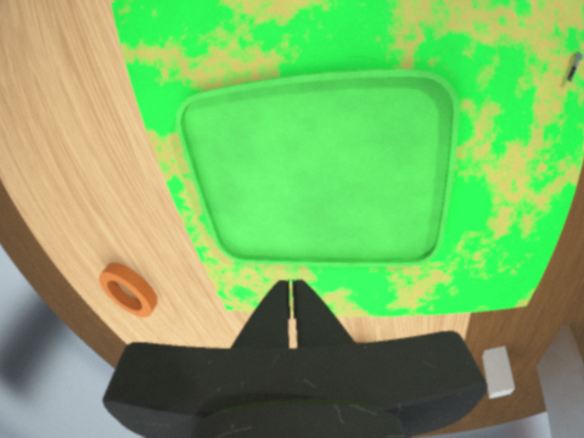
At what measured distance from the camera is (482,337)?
142.4 cm

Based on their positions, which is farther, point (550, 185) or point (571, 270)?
point (571, 270)

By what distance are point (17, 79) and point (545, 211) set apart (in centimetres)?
68.5

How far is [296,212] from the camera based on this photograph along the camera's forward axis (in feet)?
0.902

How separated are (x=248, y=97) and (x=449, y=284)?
0.290 m

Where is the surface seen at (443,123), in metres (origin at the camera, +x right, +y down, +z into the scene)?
(0.120, -0.076, 0.196)

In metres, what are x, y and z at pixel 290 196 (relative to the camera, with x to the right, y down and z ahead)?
(-0.002, -0.021, 0.266)

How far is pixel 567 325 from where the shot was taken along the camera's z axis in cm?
121.2

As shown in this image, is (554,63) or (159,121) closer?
(554,63)

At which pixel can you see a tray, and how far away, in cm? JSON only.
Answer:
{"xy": [325, 167], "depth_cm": 24.1}

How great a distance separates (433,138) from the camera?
20.5 centimetres

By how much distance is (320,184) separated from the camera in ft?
0.827

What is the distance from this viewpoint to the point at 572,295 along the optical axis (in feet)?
3.581

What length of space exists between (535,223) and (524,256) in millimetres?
46

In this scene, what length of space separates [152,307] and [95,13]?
1.406 feet

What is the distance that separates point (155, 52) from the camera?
0.208 metres

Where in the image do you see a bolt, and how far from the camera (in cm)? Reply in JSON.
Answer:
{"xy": [574, 66], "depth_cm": 12.7}

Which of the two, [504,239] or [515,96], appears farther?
[504,239]

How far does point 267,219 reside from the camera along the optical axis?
0.942ft
